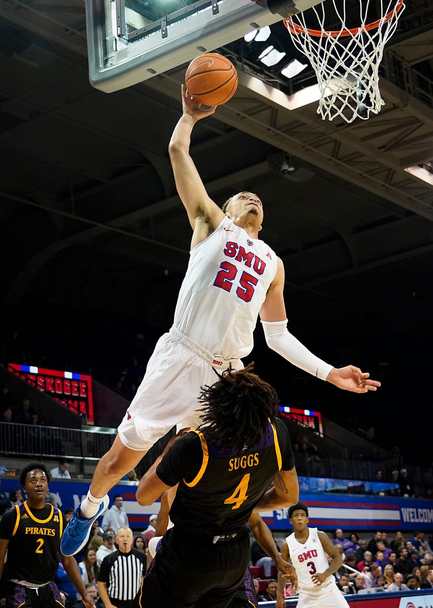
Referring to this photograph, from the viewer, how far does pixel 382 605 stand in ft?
27.4

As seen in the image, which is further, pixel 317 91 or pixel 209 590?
pixel 317 91

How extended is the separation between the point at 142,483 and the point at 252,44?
942cm

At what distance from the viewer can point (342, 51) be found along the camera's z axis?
1148 cm

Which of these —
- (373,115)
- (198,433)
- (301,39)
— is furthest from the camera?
(373,115)

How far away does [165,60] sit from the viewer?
4926 millimetres

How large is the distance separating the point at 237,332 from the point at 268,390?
2.13 ft

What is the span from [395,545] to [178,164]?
1432 cm

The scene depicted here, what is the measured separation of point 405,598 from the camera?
875cm

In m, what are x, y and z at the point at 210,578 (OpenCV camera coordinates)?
(-0.03, 1.29, 3.35)

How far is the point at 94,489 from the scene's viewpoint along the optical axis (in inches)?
155

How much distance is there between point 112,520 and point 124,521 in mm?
312

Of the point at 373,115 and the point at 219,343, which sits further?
the point at 373,115

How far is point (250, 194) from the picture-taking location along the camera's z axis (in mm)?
4445

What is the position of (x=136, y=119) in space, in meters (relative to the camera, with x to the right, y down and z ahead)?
(-1.57, -3.62, 14.05)

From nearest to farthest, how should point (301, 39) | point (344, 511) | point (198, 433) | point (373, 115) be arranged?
1. point (198, 433)
2. point (301, 39)
3. point (373, 115)
4. point (344, 511)

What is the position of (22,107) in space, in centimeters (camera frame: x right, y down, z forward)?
(-370, -374, 1364)

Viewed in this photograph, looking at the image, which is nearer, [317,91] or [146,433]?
[146,433]

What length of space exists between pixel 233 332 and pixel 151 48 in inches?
89.0

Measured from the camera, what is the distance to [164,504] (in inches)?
168

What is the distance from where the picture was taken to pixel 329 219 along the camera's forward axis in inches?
725

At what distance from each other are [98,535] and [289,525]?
7594 millimetres

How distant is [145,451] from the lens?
384 centimetres
